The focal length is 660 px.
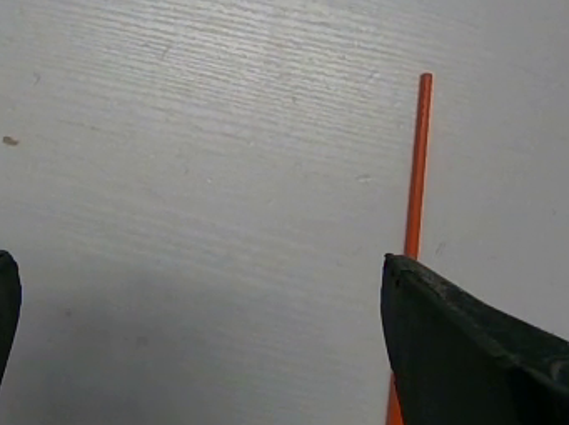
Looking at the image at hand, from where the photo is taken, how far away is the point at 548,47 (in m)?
0.313

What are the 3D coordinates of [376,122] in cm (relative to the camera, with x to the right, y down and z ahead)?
(4.1, -4.1, 30.1)

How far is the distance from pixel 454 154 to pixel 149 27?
0.491 feet

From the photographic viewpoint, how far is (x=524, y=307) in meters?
0.321

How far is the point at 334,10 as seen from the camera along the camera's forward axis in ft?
0.962

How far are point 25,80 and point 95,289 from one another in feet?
0.314

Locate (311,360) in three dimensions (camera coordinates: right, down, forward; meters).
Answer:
(0.012, 0.068, 0.304)

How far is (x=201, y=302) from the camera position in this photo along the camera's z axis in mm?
293

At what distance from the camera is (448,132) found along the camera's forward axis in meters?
0.307

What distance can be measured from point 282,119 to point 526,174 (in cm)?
11.8

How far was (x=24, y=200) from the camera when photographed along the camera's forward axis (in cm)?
27.5

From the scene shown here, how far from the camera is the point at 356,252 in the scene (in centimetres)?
30.4

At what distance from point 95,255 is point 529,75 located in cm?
21.5

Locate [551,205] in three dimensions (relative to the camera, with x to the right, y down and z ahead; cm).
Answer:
(12.5, -0.3, 32.0)

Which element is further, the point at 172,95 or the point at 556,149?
the point at 556,149

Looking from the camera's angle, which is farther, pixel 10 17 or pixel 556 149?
pixel 556 149

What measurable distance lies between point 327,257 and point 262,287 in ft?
0.107

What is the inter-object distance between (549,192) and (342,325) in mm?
116

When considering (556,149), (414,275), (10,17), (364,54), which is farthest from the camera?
(556,149)

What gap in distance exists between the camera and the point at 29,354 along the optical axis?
0.281 metres

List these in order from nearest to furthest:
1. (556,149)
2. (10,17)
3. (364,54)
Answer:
1. (10,17)
2. (364,54)
3. (556,149)

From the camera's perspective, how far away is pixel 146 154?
0.283 metres

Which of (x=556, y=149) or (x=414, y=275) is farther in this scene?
(x=556, y=149)
